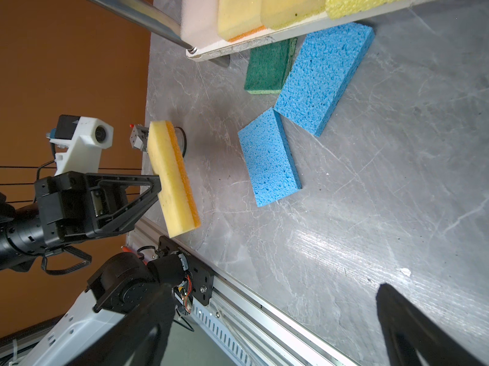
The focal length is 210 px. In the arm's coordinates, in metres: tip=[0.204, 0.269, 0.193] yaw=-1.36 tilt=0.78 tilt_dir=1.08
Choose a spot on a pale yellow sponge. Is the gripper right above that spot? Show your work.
Pale yellow sponge: at (280, 13)
Going straight down, the gripper lands at: (365, 224)
Offset right in the image ≈ -0.059 m
Offset up in the image ≈ 0.204 m
Image right, in the arm's axes = (cos(yaw), sin(yaw)) = (cos(-1.36), sin(-1.36)) = (0.209, -0.978)
Image up, in the arm's axes = (-sin(yaw), cos(yaw)) = (0.978, 0.209)
Move = offset right × image right + offset up × image up = -0.059 × (0.209, -0.978) + 0.204 × (0.978, 0.209) = (0.187, 0.100) m
Goal = tip + move = (0.204, 0.269) + (0.187, 0.100) = (0.391, 0.369) m
Length of the move = √(0.187² + 0.100²) = 0.212 m
Lined up (within 0.02 m)? 0.212 ≥ 0.02, so no
